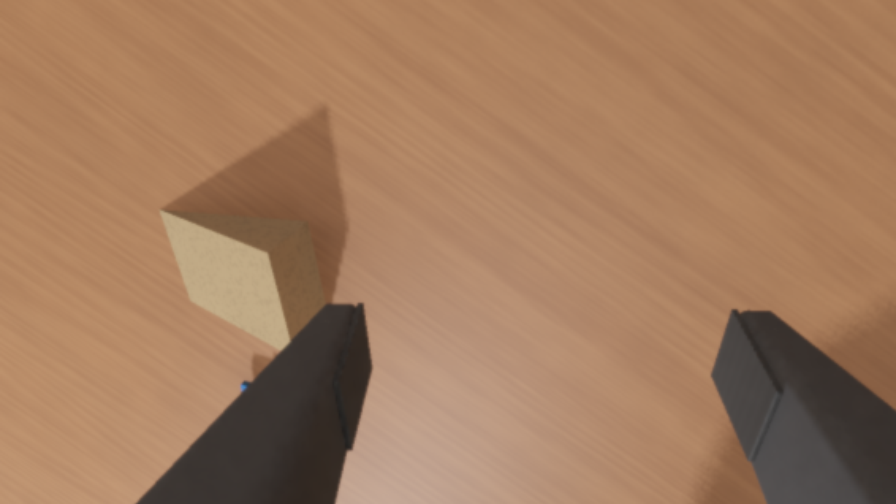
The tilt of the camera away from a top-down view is 34 deg.
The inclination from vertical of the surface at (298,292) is 0 deg.
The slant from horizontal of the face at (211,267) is 20 deg.
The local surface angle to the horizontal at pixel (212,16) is 0 deg.
